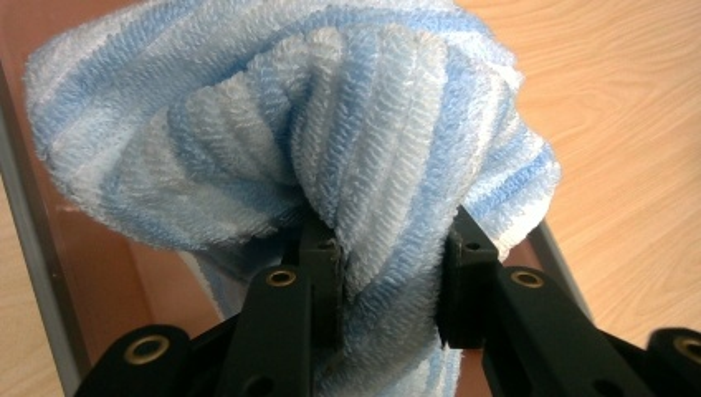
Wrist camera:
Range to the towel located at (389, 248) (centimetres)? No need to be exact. About 8 centimetres.
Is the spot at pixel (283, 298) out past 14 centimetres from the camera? no
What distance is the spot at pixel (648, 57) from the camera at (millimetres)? The depth is 400 millimetres.
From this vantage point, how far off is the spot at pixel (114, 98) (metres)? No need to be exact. The depth is 0.09 metres.
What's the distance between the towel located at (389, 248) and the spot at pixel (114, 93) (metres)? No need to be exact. Around 0.08 metres.
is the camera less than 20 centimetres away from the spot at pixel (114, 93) yes
